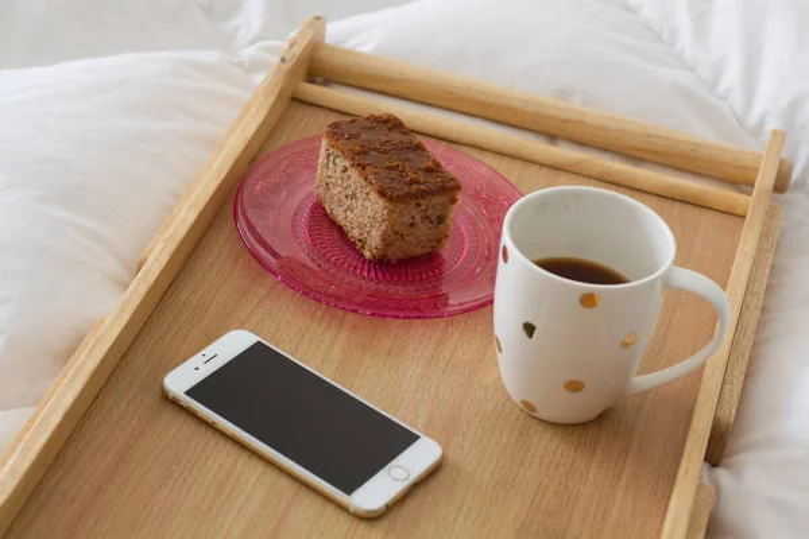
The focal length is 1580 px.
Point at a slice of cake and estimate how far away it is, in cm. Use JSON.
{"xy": [384, 187], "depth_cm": 87.7}
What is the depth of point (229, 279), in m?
0.892
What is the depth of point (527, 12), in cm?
117.6
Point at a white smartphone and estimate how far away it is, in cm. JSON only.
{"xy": [304, 422], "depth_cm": 80.3}
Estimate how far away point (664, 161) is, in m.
1.037
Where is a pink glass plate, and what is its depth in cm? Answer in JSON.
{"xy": [336, 258], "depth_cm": 90.7}
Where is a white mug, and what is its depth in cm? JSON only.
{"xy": [579, 317], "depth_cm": 77.3}
